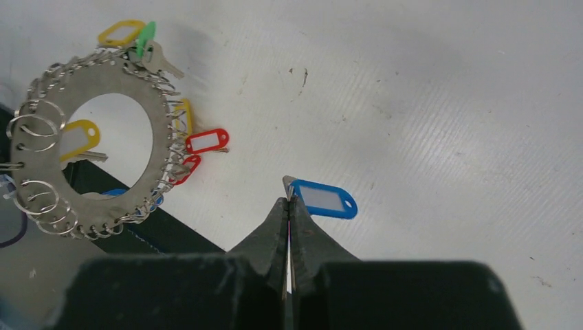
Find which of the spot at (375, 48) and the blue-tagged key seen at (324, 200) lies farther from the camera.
The spot at (375, 48).
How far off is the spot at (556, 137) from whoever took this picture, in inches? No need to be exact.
9 inches.
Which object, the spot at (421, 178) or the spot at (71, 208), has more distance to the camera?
The spot at (421, 178).
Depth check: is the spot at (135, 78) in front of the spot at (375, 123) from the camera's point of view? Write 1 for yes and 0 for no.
1
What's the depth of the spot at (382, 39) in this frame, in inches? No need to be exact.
10 inches.
